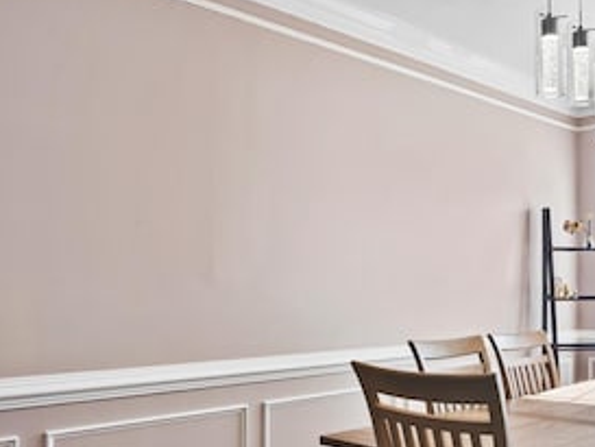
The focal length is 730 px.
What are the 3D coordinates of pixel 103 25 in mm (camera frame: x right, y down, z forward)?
(-741, -764, 2980)

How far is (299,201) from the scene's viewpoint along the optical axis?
359 centimetres

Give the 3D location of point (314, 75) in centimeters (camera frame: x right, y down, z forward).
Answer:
(10, -73, 371)

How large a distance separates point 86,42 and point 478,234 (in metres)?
2.70

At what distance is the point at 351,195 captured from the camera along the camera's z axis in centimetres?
384

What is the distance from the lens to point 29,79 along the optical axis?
2.78 meters

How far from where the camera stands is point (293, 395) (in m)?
3.51

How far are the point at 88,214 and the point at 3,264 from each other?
1.19ft

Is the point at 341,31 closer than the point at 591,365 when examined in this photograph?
Yes

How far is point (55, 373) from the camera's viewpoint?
2755 mm

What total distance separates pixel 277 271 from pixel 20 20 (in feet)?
4.85

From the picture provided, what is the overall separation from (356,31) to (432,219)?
1.17 m

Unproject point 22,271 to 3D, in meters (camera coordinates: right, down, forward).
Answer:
(-0.97, 0.18, 2.71)

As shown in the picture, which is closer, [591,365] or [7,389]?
[7,389]

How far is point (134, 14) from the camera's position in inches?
121

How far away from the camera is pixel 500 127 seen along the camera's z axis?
191 inches

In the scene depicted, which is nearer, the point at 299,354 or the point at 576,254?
the point at 299,354

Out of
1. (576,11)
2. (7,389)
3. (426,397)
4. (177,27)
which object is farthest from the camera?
(576,11)

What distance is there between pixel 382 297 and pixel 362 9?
1.51 metres

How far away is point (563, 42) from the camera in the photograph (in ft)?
12.9

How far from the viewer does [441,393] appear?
1.81m

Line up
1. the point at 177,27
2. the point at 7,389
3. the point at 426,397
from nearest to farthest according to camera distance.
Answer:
the point at 426,397 → the point at 7,389 → the point at 177,27

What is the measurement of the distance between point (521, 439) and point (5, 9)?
2.30 m
